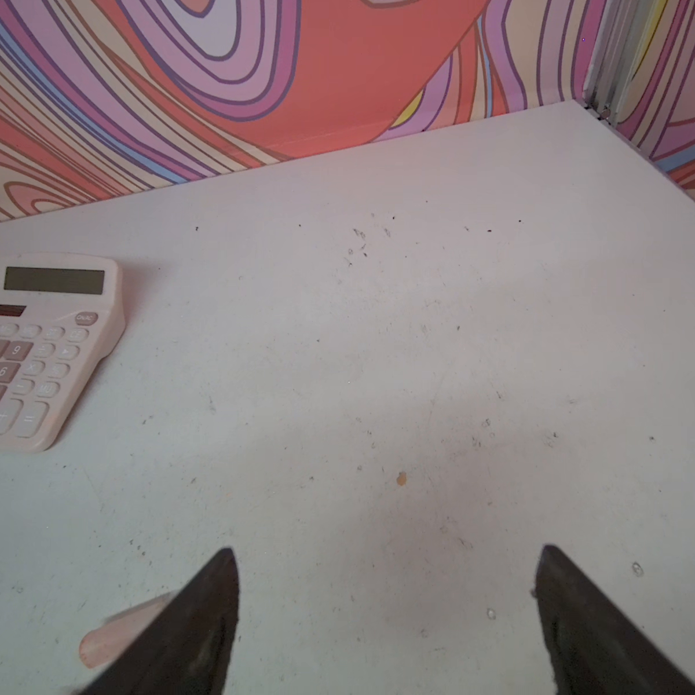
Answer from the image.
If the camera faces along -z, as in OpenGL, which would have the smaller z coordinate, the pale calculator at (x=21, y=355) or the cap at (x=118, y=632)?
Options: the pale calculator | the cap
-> the pale calculator
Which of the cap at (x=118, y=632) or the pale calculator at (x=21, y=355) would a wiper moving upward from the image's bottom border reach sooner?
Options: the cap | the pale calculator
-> the cap
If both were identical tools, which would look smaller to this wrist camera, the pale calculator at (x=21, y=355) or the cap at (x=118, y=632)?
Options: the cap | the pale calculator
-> the pale calculator
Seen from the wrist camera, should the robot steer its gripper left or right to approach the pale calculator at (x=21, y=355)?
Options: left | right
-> left
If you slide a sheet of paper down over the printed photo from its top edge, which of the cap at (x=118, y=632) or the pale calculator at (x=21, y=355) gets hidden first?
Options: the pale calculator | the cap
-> the pale calculator
